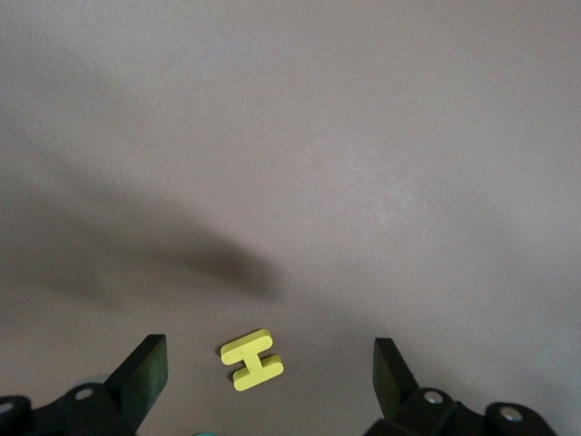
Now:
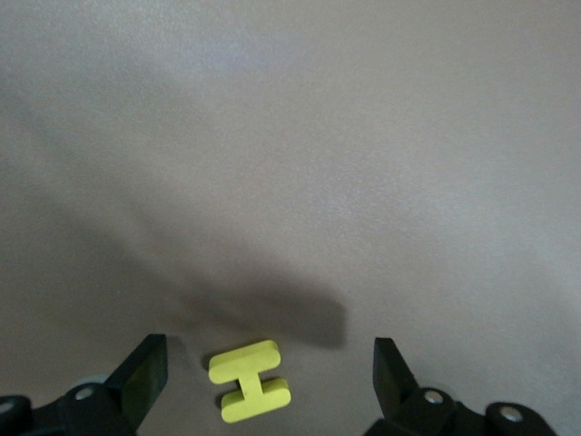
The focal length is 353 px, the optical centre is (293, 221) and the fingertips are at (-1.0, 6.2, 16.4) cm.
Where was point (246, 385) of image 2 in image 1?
[249, 363]
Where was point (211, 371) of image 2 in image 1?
[223, 357]
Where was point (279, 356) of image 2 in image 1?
[271, 341]
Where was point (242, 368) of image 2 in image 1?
[245, 352]
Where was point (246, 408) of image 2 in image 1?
[252, 379]
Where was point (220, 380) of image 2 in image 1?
[229, 362]
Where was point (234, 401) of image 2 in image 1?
[242, 375]
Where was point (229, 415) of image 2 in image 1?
[240, 385]
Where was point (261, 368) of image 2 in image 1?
[259, 350]
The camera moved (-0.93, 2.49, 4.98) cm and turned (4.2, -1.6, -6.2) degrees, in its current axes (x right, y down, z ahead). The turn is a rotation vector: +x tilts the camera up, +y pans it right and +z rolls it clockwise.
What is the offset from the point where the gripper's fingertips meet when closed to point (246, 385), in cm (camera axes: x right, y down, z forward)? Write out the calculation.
In image 1: (249, 363)
Lens distortion: small
Corrected for the turn = (249, 363) rotated by (-4.2, 1.6, 6.2) degrees = (241, 388)
Disparity in x = 241 - 246 = -5 px, too small to triangulate
Depth ~ 15.3 cm
Right of the camera = (x - centre x) * depth / focal length = (246 - 293) * 15.3 / 353 = -2.0 cm
Down from the camera = (y - centre y) * depth / focal length = (385 - 221) * 15.3 / 353 = 7.1 cm
Offset = (right, down, depth) - fingertips = (-2.0, 7.1, 15.3) - (-1.0, 6.2, 16.4) = (-1.0, 0.9, -1.1) cm
Between the fingers? yes
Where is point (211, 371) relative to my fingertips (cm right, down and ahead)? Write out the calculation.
In image 1: (223, 357)
Lens distortion: small
Corrected for the turn = (223, 357) rotated by (-4.2, 1.6, 6.2) degrees = (215, 379)
Disparity in y = 379 - 371 = 8 px, too small to triangulate
Depth ~ 14.9 cm
Right of the camera = (x - centre x) * depth / focal length = (211 - 293) * 14.9 / 353 = -3.5 cm
Down from the camera = (y - centre y) * depth / focal length = (371 - 221) * 14.9 / 353 = 6.3 cm
Offset = (right, down, depth) - fingertips = (-3.5, 6.3, 14.9) - (-1.0, 6.2, 16.4) = (-2.5, 0.1, -1.5) cm
Between the fingers? maybe
